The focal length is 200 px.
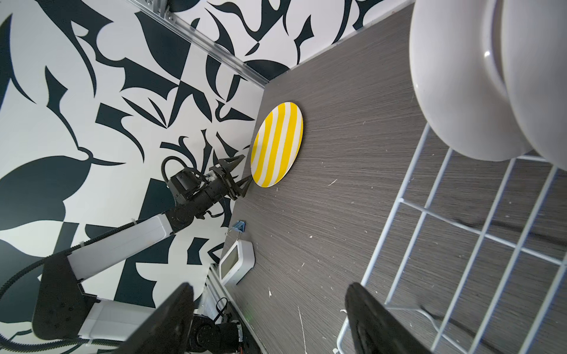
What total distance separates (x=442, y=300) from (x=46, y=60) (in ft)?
3.10

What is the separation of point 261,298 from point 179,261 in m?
0.39

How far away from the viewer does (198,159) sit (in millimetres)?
746

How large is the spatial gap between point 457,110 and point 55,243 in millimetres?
886

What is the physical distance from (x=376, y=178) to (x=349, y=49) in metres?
0.32

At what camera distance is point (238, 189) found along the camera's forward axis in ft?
1.99

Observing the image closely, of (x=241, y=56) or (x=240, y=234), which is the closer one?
(x=240, y=234)

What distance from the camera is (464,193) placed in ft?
0.81

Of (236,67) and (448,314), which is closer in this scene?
(448,314)

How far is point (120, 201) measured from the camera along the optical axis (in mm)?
628

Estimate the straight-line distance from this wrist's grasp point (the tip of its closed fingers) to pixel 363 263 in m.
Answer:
0.28

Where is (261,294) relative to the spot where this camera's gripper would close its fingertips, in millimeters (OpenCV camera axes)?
(-34, 228, 419)

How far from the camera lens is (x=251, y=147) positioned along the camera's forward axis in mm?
794

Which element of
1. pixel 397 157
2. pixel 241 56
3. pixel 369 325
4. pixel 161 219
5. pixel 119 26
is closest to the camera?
pixel 369 325

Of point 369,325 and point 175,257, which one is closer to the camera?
point 369,325

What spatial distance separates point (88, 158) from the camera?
0.58 metres

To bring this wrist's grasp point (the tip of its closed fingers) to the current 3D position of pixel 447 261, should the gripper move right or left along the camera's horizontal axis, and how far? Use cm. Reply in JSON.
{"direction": "right", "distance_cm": 21.0}

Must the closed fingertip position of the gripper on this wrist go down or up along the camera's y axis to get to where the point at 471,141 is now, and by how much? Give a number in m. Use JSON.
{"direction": "up", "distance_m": 0.082}

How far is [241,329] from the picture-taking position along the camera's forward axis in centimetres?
53.6

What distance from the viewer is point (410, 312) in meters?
0.26

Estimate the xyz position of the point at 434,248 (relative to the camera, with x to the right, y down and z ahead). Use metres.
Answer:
(0.210, 0.084, 0.257)

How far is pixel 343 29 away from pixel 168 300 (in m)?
0.64

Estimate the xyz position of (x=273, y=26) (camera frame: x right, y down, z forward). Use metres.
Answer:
(0.003, -0.412, 0.574)

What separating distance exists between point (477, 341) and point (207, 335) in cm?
29.6

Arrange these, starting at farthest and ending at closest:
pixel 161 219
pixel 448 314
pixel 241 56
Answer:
pixel 241 56 > pixel 161 219 > pixel 448 314

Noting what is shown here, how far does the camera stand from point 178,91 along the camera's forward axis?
691mm

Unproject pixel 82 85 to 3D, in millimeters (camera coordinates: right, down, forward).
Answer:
(-535, -246, 558)
